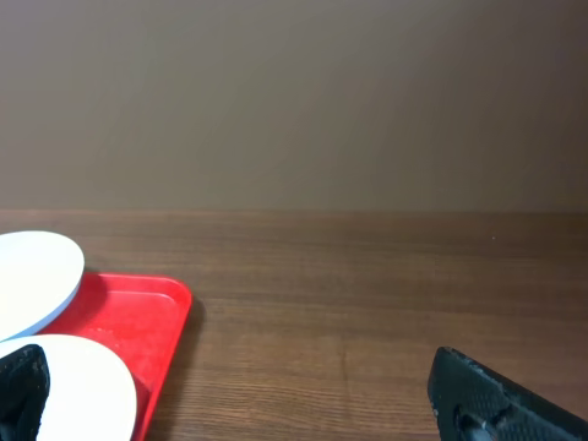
[request] Could you estimate how far the wet red tray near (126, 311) is from the fingertips of the gripper?
[reply] About 33.2 cm
